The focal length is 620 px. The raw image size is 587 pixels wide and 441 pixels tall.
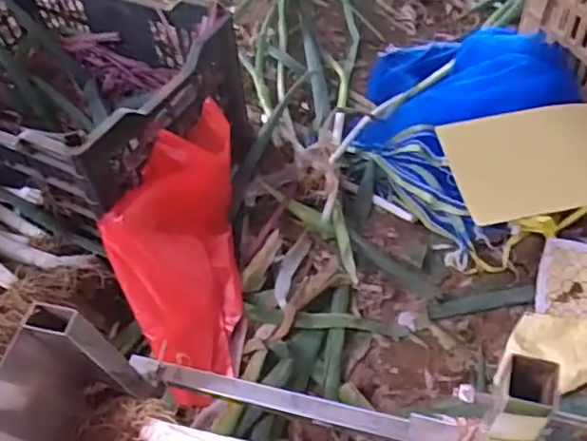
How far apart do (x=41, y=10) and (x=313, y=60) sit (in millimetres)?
491

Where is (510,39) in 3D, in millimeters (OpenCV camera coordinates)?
(374, -312, 1071)

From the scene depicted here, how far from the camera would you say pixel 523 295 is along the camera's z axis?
852mm

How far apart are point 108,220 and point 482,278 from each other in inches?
20.24

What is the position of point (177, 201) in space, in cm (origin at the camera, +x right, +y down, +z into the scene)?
(-15.5, -2.5, 82.6)

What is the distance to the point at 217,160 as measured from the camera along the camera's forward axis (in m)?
0.83

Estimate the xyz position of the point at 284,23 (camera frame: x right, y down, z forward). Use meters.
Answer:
(-0.018, -0.398, 1.258)

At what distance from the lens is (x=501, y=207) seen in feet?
2.82

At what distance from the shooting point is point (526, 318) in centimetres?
81.6

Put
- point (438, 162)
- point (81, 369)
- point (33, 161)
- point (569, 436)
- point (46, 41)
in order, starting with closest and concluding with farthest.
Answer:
point (81, 369)
point (569, 436)
point (33, 161)
point (438, 162)
point (46, 41)

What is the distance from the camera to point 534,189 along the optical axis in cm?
88.4

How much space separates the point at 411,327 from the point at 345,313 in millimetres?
92

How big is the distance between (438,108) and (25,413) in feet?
2.32

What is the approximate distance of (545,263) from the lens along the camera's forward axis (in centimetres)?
84.1

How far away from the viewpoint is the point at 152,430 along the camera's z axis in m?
0.54

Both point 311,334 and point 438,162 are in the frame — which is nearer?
point 311,334

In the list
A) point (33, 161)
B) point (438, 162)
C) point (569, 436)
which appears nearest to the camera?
point (569, 436)

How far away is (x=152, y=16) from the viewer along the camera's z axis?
0.96 m

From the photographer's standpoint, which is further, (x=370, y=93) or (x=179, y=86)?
(x=370, y=93)

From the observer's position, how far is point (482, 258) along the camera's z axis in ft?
2.87

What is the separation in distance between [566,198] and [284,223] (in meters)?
0.41

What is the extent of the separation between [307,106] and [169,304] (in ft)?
1.62

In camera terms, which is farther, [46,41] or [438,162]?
[46,41]
